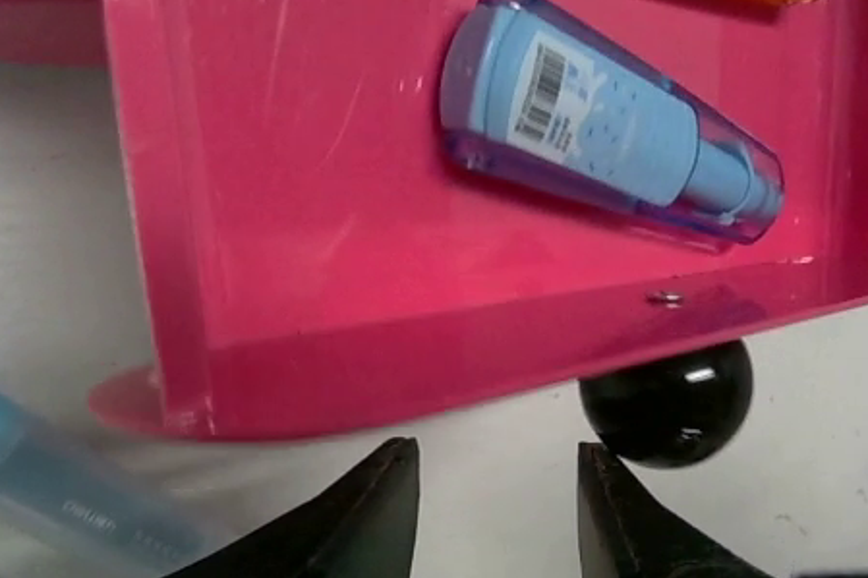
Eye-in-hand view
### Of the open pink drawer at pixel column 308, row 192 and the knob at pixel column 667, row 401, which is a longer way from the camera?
The knob is further away.

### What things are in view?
A pink drawer with a black knob, a light blue item with a barcode label, a blurry blue object, part of an orange item and two dark gripper fingers on a pale surface.

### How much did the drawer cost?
Can't tell from the photo.

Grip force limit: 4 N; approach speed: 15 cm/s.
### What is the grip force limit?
4 N.

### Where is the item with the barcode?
Inside the pink drawer.

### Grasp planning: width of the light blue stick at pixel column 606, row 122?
Approximately 0.026 meters.

